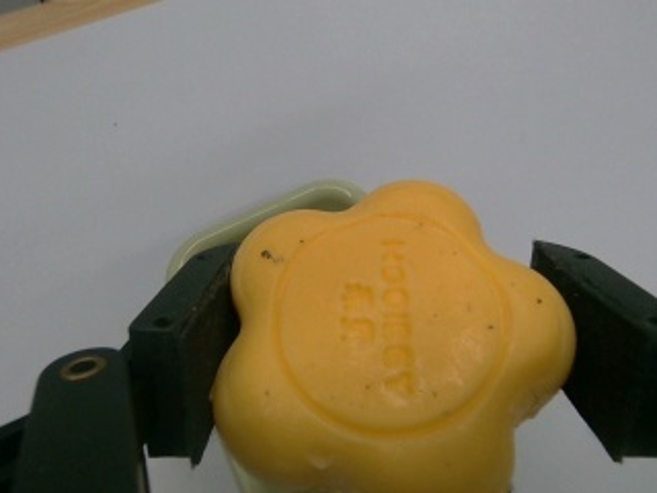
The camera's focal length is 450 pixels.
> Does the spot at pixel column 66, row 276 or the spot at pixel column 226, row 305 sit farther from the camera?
the spot at pixel column 66, row 276
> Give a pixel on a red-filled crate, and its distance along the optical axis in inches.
not in this picture
